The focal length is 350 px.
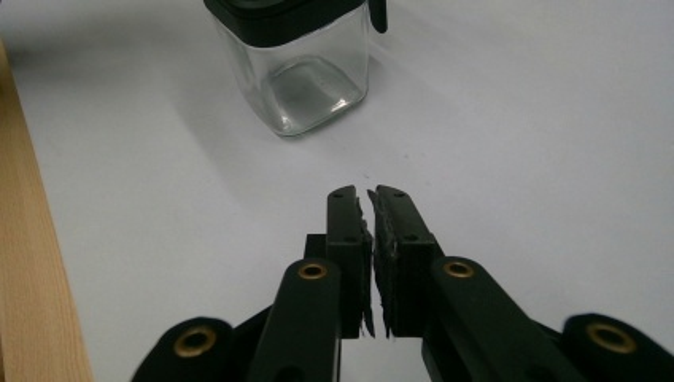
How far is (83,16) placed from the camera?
0.321 meters

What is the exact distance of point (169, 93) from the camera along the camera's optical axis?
0.827ft

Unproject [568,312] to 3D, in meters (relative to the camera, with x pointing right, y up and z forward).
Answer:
(0.100, -0.053, 0.148)

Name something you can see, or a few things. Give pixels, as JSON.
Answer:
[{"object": "black lid", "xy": [278, 10]}]

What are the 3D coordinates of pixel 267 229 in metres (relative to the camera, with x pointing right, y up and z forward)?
(-0.036, -0.021, 0.183)

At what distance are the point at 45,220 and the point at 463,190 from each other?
0.239 metres

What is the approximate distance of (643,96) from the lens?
21.5 cm

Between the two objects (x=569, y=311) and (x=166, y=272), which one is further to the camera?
(x=166, y=272)

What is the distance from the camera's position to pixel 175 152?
22.0 centimetres

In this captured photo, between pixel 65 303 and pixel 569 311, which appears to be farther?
pixel 65 303

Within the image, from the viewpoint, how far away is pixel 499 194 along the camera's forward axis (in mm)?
183

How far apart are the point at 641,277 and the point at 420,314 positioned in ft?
0.481

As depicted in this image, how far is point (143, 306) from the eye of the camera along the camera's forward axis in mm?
165

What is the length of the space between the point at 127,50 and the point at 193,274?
0.223 metres

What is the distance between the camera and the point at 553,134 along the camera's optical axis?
20.3 cm

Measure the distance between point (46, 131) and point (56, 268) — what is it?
4.60 inches

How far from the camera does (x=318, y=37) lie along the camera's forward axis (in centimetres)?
16.9

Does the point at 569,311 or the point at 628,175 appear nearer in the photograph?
the point at 569,311
